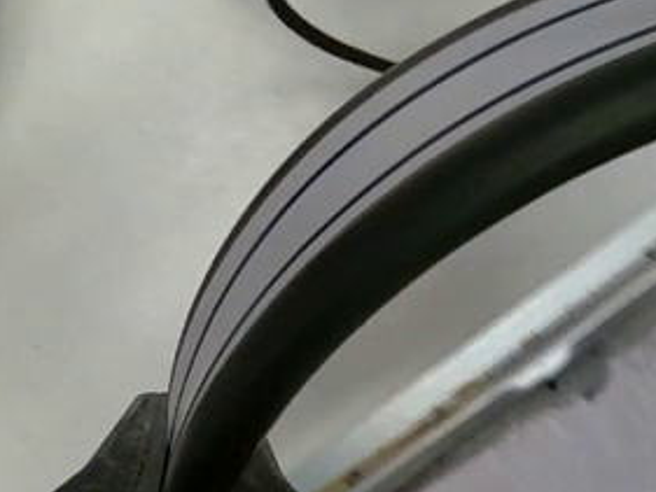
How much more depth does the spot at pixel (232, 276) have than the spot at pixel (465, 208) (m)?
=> Around 0.026 meters
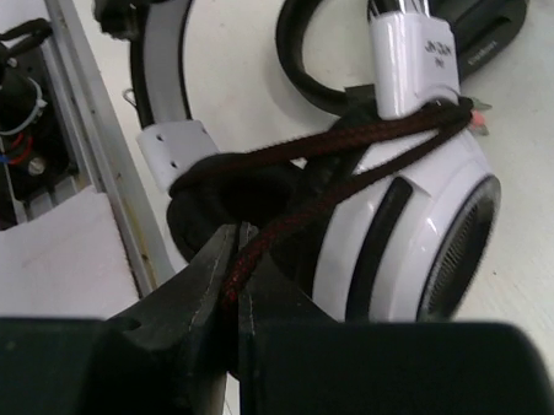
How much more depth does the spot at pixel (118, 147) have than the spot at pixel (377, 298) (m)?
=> Around 0.290 meters
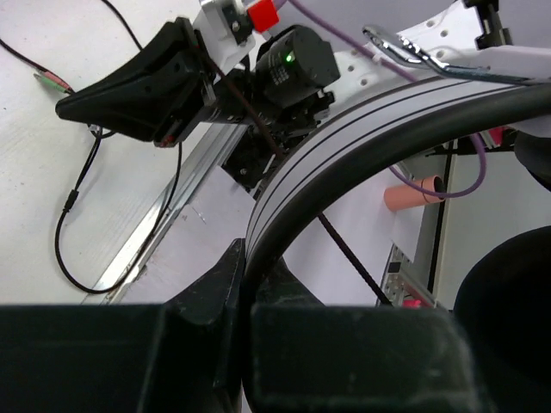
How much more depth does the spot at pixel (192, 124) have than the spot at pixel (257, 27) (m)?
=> Around 0.068 meters
